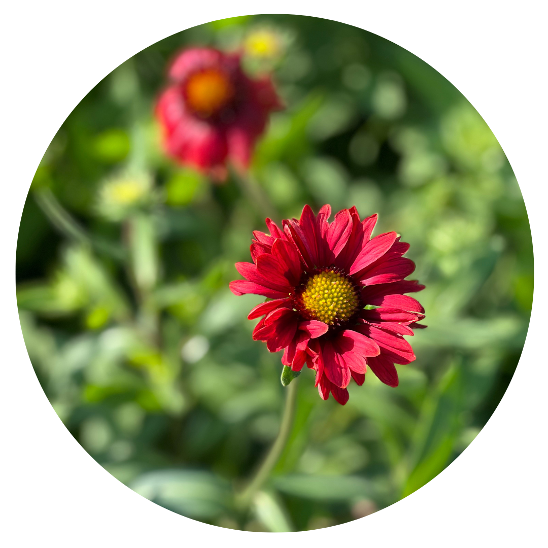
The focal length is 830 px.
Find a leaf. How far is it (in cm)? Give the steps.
Position in the image: (436, 431)
Endpoints: (404, 497), (458, 364)
Size in the image = √((458 - 404)² + (497 - 364)²) = 144 px
Physical size ≈ 5.7 cm
Distance from the camera = focal length · physical size / size in the image = 830 · 5.7 / 144 = 32.9 cm
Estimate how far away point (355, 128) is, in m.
0.43
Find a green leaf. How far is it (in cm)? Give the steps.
Position in the image: (326, 487)
Endpoints: (273, 483), (376, 489)
Size in the image = √((376 - 273)² + (489 - 483)²) = 103 px
Physical size ≈ 4.0 cm
Distance from the camera = focal length · physical size / size in the image = 830 · 4.0 / 103 = 32.2 cm
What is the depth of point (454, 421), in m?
0.33
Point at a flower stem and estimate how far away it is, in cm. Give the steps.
Position in the image: (273, 451)
Endpoints: (244, 508), (298, 379)
Size in the image = √((298 - 244)² + (508 - 379)²) = 140 px
Physical size ≈ 5.2 cm
Distance from the camera = focal length · physical size / size in the image = 830 · 5.2 / 140 = 30.8 cm
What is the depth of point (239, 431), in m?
0.38
